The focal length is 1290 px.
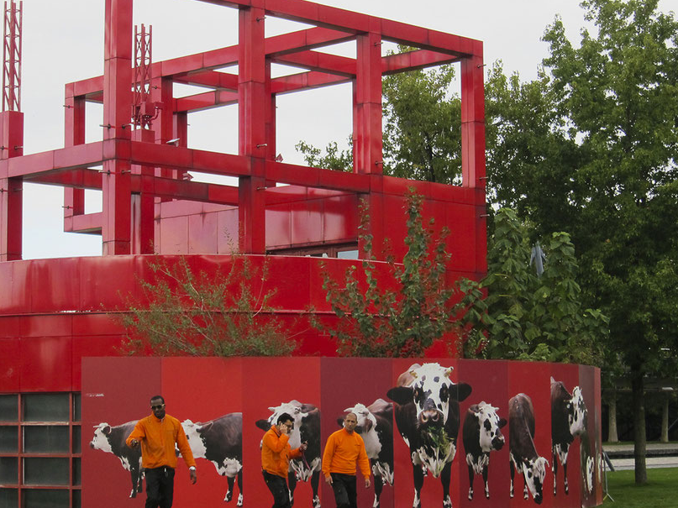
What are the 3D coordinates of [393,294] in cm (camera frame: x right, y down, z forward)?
(94, 70, 2237)

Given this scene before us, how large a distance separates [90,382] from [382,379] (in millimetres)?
4529

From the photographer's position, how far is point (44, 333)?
72.8ft

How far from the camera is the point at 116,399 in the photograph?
19.4 metres

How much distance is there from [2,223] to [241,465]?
9.57m

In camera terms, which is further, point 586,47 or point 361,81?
point 586,47

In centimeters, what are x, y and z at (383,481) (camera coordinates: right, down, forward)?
(69, 355, 2014)

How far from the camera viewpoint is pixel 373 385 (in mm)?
20235

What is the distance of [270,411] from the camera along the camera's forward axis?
19476 mm

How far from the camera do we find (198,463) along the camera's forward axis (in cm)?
1922

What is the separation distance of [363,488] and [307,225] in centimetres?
1129

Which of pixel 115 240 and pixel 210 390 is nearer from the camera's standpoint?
pixel 210 390

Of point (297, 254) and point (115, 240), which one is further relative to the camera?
point (297, 254)

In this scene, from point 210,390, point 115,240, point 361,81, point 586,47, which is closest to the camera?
point 210,390

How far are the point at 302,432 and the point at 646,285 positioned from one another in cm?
1418

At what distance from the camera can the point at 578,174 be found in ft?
106

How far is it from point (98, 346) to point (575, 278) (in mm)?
13936

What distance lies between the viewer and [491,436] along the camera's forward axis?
70.8 ft

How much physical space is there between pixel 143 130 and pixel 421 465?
12.9m

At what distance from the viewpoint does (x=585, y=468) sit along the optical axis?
2416 centimetres

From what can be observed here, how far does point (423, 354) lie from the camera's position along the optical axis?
883 inches

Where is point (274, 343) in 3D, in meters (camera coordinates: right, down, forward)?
(-1.02, 1.41, 20.28)

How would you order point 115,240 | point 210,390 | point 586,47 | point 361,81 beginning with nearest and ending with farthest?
point 210,390 < point 115,240 < point 361,81 < point 586,47
